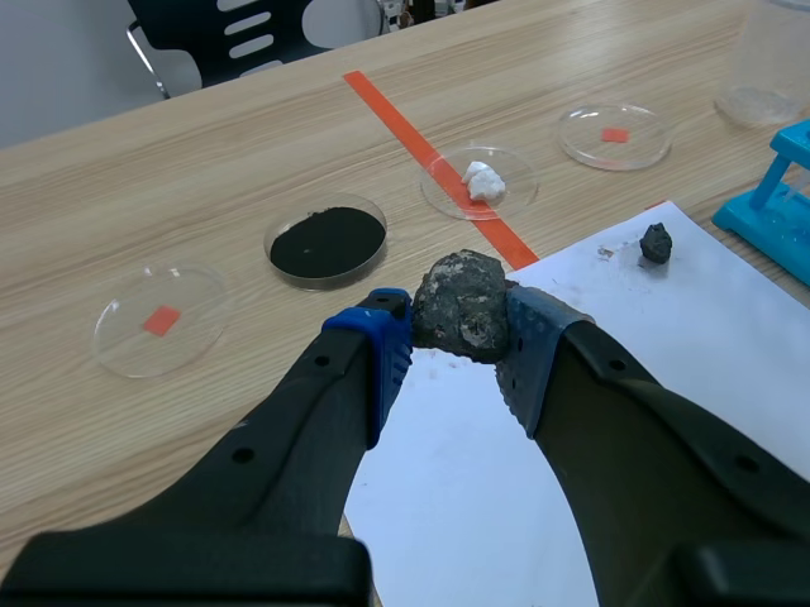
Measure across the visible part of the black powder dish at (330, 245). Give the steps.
Real size ≈ 9.0 cm
Opposite edges: (276, 270), (383, 216)
Size in the image = √((383 - 276)² + (270 - 216)²) = 120 px
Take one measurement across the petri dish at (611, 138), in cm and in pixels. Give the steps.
Real size ≈ 9.3 cm
Opposite edges: (558, 137), (670, 137)
Size in the image = 670 - 558 = 112 px
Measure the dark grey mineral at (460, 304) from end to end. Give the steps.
Real size ≈ 2.9 cm
Opposite edges: (460, 252), (460, 354)
Size in the image = 354 - 252 = 102 px
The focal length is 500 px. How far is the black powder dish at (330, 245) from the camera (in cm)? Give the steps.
Distance = focal length × real size / size in the image = 500 × 9.0 / 120 = 37.5 cm
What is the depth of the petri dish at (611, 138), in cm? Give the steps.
Distance = focal length × real size / size in the image = 500 × 9.3 / 112 = 41.5 cm
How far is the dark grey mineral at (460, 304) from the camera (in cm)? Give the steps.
Distance = focal length × real size / size in the image = 500 × 2.9 / 102 = 14.2 cm
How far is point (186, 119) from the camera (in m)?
0.49
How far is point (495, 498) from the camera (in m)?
0.24
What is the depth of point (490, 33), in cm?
55.4
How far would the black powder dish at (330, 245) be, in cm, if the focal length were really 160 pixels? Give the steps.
Distance = focal length × real size / size in the image = 160 × 9.0 / 120 = 12.0 cm
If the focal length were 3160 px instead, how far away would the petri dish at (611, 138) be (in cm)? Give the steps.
Distance = focal length × real size / size in the image = 3160 × 9.3 / 112 = 262.4 cm
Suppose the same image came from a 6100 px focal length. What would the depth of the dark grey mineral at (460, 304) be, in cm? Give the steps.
Distance = focal length × real size / size in the image = 6100 × 2.9 / 102 = 173.4 cm
